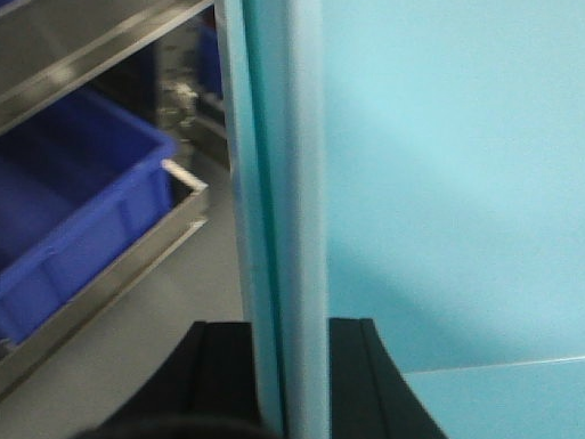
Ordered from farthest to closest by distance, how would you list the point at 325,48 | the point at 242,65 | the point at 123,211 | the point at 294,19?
the point at 123,211
the point at 325,48
the point at 242,65
the point at 294,19

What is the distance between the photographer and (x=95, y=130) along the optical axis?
94.1 cm

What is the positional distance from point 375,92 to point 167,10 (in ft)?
1.626

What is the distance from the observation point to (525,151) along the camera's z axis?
0.192 m

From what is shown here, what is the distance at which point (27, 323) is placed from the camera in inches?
32.24

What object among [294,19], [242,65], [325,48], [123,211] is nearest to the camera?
[294,19]

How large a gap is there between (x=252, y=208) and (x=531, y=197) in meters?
0.140

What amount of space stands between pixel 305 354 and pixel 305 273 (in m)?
0.010

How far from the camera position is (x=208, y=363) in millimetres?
86

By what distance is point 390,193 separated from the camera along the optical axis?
19.0cm

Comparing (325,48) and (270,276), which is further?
(325,48)

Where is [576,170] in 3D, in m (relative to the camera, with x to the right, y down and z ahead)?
(0.098, -0.017, 0.199)

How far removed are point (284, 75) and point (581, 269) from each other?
0.177 m

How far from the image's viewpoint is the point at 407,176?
187 mm

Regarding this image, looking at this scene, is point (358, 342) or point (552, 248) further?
point (552, 248)

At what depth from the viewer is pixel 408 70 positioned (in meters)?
0.172

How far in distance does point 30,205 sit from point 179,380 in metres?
0.936

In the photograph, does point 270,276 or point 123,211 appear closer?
point 270,276

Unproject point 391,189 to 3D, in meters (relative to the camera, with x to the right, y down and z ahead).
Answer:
(0.033, -0.010, 0.189)

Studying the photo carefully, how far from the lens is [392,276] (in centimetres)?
20.6

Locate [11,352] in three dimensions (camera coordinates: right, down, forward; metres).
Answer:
(-0.416, 0.198, 0.834)

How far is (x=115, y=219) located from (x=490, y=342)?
697 mm

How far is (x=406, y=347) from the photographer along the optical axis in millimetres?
221
